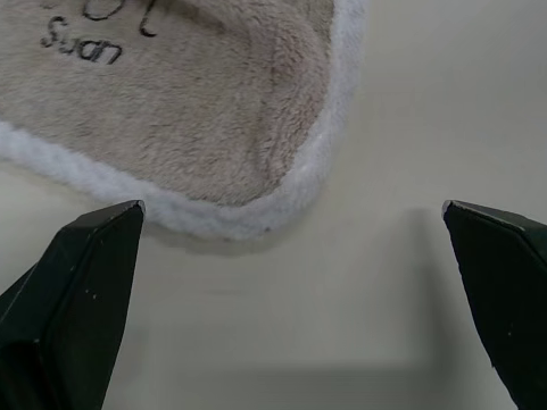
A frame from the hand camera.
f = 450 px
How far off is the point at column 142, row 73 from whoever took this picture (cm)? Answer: It's 12.8 cm away.
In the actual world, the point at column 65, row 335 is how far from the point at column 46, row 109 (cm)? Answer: Estimated: 9.2 cm.
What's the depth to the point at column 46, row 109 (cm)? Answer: Maybe 13.2 cm.
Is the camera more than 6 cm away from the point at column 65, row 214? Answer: yes
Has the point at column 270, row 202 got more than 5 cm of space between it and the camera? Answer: yes
